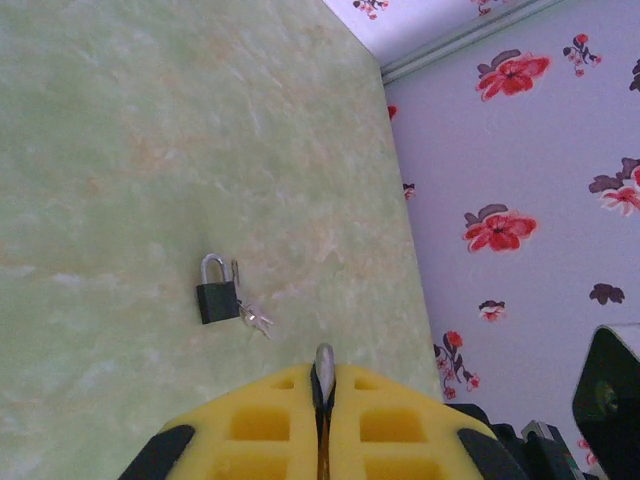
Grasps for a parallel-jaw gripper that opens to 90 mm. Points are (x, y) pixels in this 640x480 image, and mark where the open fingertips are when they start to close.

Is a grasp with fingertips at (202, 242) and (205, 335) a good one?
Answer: Yes

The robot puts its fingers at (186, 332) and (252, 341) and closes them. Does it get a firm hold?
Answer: No

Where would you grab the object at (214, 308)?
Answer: [[179, 301], [258, 293]]

